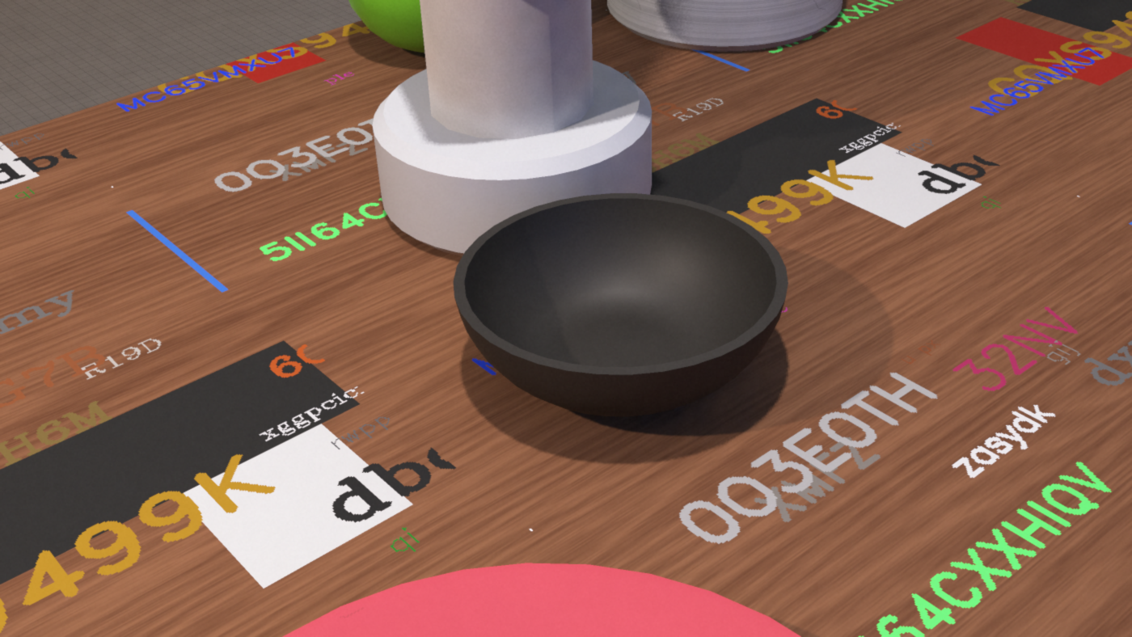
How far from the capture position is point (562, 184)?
39.7cm

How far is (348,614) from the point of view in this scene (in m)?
0.27

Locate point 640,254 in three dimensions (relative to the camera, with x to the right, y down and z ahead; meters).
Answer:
(0.022, -0.019, 0.386)

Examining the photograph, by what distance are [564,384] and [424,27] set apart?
0.468 feet

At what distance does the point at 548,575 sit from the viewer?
0.913ft

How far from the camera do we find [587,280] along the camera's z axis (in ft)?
1.26

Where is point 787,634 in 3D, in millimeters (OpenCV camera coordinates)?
(44, 63, 262)

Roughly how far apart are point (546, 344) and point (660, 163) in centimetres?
12.0

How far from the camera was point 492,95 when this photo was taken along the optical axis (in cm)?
39.9

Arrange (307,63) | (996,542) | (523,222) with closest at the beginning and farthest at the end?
(996,542), (523,222), (307,63)

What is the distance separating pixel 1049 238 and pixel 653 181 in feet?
0.43

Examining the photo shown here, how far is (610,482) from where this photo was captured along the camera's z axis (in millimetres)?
326

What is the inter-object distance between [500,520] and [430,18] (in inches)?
6.44

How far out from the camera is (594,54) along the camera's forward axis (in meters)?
0.55

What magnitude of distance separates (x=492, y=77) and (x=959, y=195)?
0.16m

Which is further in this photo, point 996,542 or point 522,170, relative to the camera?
point 522,170

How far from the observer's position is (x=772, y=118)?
49.1cm

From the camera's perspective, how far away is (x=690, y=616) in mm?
269

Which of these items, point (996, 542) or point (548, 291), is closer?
point (996, 542)

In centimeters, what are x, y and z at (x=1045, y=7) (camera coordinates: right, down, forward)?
(20.9, -13.5, 57.1)

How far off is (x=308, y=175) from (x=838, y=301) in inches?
7.63

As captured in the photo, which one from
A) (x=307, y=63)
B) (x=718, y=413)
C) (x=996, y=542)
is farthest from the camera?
(x=307, y=63)

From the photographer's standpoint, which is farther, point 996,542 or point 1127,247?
point 1127,247
